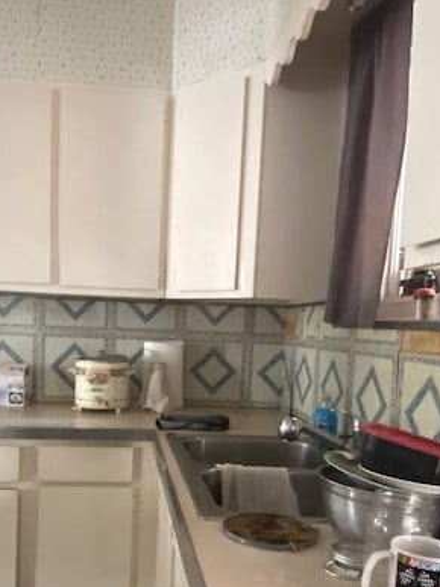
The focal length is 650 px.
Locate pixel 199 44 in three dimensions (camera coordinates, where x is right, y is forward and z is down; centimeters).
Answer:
(-8, 244, -86)

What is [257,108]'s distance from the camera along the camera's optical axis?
2.23 m

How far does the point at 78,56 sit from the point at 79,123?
0.25 m

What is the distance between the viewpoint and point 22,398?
239cm

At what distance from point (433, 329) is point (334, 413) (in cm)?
54

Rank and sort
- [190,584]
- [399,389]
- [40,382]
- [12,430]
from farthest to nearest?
[40,382], [12,430], [399,389], [190,584]

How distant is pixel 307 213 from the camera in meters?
2.26

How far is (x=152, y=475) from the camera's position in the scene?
211cm

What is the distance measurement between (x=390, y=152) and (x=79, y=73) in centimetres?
126

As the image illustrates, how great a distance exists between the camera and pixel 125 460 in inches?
84.0

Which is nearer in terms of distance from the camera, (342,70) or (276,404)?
(342,70)

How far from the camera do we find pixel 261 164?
2218 mm

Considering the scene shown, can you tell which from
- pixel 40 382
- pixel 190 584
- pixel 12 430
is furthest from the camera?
pixel 40 382

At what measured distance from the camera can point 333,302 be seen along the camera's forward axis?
2.01 metres

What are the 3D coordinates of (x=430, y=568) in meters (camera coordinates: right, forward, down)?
(0.26, 0.81, 0.35)

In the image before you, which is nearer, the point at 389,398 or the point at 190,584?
the point at 190,584

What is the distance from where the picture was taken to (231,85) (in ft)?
7.50

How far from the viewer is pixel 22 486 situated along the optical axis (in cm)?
208

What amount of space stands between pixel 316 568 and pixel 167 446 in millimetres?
914

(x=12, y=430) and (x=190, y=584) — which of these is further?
(x=12, y=430)

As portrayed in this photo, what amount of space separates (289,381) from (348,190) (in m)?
0.98

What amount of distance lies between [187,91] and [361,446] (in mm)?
1535

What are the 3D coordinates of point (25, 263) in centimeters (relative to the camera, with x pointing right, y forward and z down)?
(-72, 238, -11)
